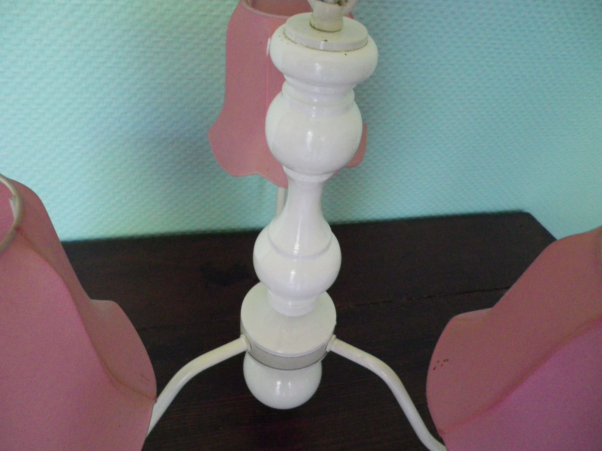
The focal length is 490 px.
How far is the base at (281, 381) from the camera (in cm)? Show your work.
Opposite edges: (244, 376), (321, 376)
Real span: about 6.1 cm
Span in pixels = 321 - 244 = 77 px
Depth = focal length * real span / span in pixels = 490 * 6.1 / 77 = 38.8 cm
